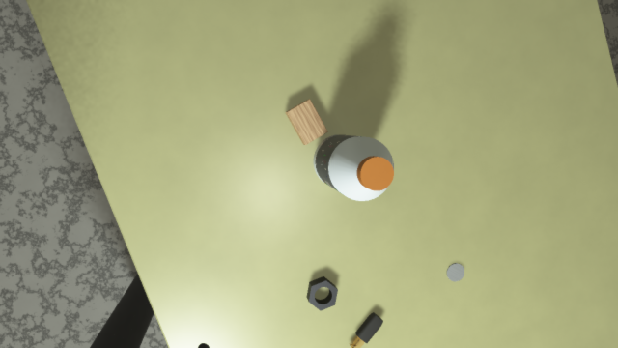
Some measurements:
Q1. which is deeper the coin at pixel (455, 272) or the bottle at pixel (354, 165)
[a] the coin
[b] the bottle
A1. [a]

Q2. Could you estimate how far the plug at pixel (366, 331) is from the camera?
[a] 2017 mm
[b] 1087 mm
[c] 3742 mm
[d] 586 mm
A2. [d]

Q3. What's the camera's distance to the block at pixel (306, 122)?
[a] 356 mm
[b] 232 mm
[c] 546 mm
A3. [c]

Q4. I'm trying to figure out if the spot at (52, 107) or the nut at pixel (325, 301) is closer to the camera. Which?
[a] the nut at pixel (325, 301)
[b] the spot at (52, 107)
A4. [a]

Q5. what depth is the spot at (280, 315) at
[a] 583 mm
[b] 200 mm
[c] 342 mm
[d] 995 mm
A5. [a]

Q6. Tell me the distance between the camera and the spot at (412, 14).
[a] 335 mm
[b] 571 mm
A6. [b]

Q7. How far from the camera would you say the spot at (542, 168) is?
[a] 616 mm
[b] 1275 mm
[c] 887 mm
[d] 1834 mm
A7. [a]

